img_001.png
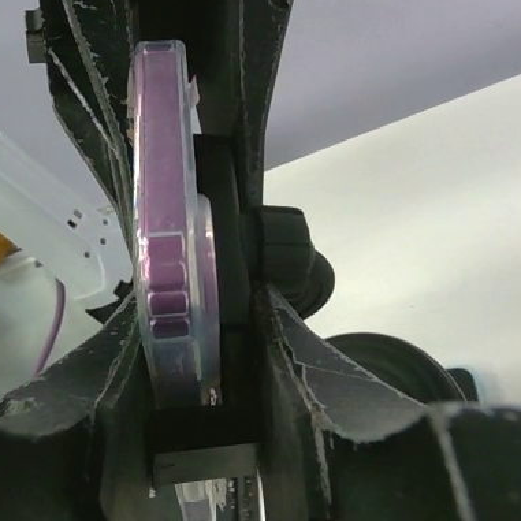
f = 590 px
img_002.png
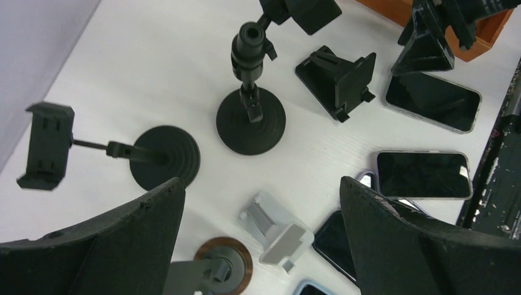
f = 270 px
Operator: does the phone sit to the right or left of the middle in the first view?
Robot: left
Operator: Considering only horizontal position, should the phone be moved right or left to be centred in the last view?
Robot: left
